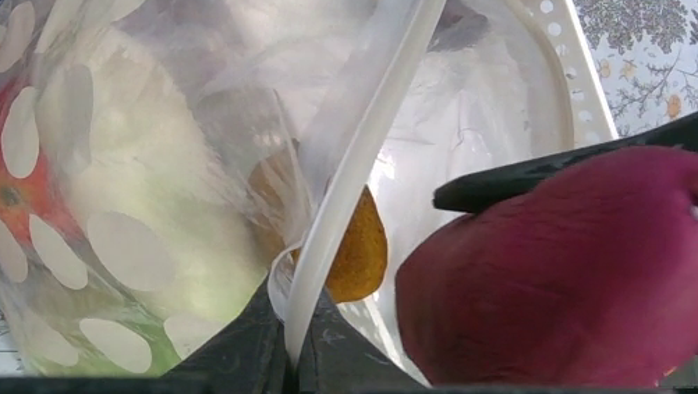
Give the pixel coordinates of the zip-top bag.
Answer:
(127, 130)

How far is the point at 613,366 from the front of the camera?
9.6 centimetres

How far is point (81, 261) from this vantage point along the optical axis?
0.18 metres

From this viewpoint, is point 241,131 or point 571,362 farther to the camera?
point 241,131

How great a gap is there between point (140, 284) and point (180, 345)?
23mm

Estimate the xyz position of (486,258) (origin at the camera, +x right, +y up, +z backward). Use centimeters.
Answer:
(2.5, -1.1, -11.2)

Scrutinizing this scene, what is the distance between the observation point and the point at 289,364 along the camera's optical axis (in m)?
0.09

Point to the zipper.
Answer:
(389, 87)

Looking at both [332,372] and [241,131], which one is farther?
[241,131]

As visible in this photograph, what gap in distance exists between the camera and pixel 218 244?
0.15 meters

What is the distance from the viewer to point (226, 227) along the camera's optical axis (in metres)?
0.15

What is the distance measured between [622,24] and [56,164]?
1.628ft

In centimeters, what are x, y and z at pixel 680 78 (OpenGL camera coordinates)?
(29.8, 10.7, -56.3)

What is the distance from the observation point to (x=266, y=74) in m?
0.14

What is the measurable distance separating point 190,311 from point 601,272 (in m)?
0.11

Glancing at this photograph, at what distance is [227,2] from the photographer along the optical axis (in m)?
0.15

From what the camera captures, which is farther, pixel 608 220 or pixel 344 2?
pixel 344 2

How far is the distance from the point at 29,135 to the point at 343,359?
0.14m

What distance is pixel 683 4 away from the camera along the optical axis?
1.856ft
